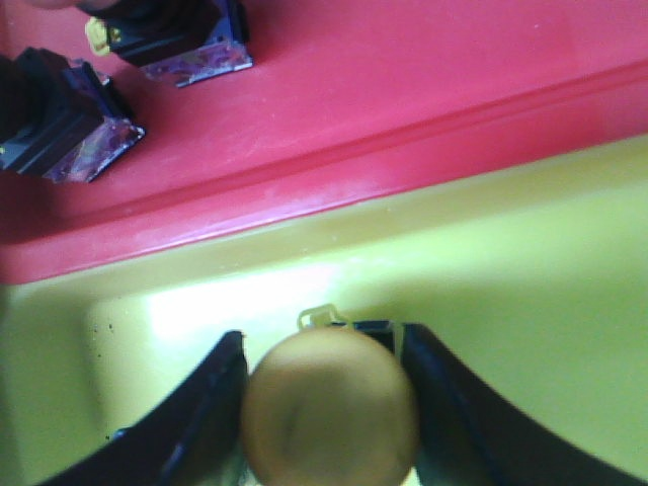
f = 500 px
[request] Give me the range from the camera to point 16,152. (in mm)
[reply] 160
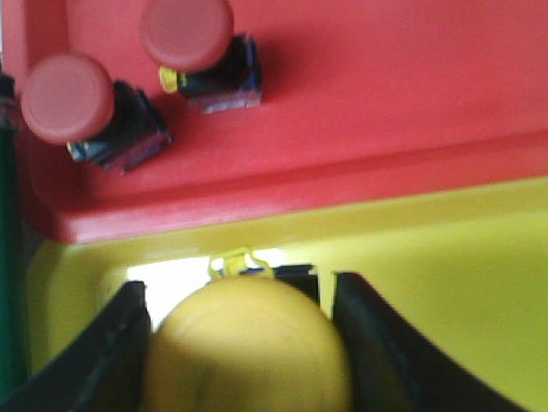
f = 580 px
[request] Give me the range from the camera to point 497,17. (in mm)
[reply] 283
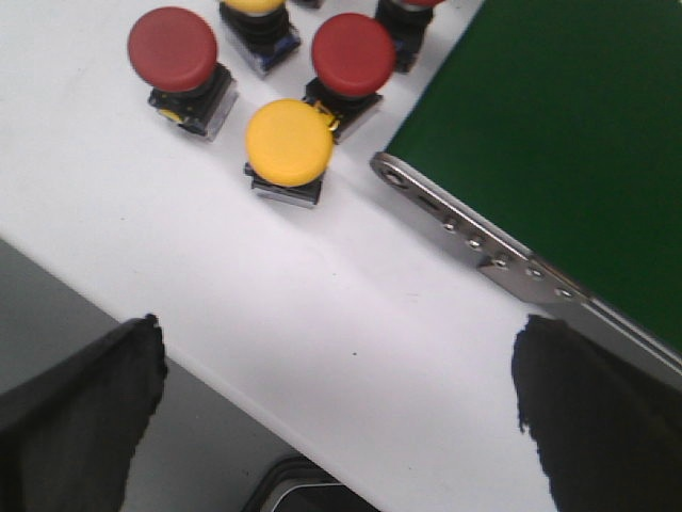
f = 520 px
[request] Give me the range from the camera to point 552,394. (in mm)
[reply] 95
